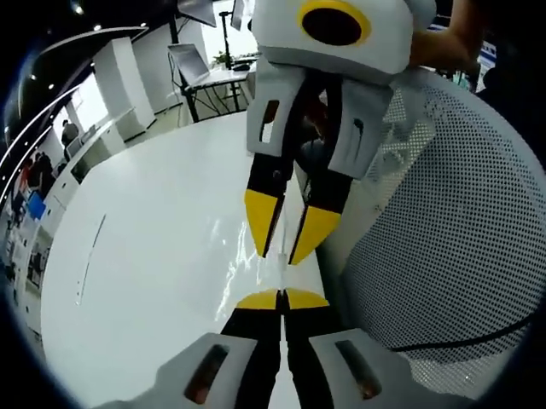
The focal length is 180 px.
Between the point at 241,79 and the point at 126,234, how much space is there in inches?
26.77

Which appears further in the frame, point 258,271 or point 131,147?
point 131,147

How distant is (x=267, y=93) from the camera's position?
94 mm

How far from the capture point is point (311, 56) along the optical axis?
0.07 m

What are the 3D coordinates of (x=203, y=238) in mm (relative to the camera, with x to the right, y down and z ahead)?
(-131, 60, 296)

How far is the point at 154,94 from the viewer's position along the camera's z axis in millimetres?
3349

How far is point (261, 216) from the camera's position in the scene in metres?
0.12

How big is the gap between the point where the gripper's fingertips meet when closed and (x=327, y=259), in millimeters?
170

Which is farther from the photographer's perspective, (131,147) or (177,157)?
(131,147)

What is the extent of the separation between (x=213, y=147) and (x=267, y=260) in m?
0.38

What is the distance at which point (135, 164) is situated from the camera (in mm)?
529

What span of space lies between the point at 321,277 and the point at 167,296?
0.25 meters

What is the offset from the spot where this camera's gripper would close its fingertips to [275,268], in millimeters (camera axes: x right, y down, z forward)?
(-1, 43, 127)

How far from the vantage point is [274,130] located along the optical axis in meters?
0.10

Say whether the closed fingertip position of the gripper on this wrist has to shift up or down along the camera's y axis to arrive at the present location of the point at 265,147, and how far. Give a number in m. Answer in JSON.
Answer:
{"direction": "up", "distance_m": 0.085}

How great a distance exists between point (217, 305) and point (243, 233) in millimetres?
126

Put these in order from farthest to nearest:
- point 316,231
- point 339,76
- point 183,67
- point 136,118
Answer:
point 136,118 > point 183,67 > point 316,231 > point 339,76

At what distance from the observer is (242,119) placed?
599 millimetres

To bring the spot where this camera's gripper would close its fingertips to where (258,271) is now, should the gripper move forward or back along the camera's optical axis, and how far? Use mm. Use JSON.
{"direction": "forward", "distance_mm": 127}

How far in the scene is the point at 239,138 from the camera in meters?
0.50

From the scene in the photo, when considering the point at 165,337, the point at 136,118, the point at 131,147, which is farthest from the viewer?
the point at 136,118

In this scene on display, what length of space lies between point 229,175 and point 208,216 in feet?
0.38

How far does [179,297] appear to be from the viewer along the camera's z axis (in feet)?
0.74

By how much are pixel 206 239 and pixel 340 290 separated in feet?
0.77

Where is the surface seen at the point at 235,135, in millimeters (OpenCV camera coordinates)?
(-131, -211, 519)

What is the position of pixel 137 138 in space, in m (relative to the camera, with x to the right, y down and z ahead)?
(-3.222, -1.521, 3.022)
